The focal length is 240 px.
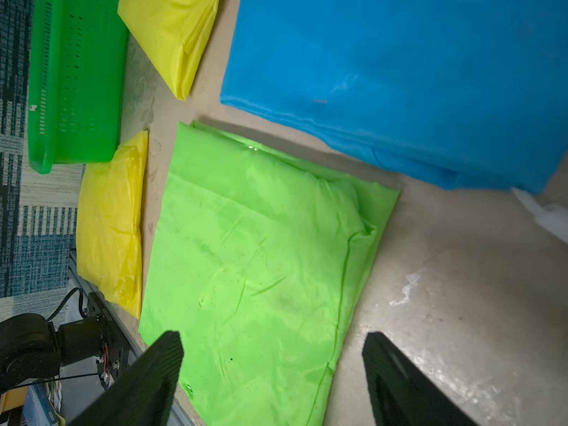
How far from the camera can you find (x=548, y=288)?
4.40 inches

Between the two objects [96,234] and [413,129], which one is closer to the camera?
[413,129]

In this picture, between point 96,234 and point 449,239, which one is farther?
point 96,234

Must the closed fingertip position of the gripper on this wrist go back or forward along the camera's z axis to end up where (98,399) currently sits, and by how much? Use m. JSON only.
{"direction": "back", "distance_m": 0.035}

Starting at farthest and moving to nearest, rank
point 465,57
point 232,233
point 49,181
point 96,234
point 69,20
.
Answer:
point 49,181, point 96,234, point 69,20, point 232,233, point 465,57

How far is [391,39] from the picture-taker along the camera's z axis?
0.129 meters

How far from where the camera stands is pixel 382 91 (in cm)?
13.2

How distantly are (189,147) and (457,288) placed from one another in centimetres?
23.3

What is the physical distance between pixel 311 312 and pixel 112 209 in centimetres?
37.4

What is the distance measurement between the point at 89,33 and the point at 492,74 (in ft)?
1.654

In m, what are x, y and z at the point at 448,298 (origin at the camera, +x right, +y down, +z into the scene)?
(0.088, 0.042, 0.133)

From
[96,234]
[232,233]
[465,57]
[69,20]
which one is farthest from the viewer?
[96,234]

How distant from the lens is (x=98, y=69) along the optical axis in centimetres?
37.0

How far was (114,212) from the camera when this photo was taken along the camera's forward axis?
1.211 ft

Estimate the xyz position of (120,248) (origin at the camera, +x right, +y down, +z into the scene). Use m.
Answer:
(-0.248, 0.050, 0.350)

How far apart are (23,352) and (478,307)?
518 millimetres

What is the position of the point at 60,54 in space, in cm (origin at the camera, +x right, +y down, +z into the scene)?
(-32.7, -21.6, 33.1)

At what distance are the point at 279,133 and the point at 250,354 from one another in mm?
165

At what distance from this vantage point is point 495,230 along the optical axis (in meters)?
0.122

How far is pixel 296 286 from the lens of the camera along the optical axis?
0.529ft

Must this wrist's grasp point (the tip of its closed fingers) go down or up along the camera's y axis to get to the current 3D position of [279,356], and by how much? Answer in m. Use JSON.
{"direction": "down", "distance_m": 0.045}

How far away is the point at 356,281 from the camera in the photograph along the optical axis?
145mm

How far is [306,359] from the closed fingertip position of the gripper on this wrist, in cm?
8.0

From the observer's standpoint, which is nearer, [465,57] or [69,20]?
[465,57]

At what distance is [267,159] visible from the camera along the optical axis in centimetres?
17.8

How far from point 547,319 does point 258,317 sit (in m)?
0.155

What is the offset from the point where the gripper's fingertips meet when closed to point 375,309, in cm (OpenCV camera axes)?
(6.2, 0.7, 5.9)
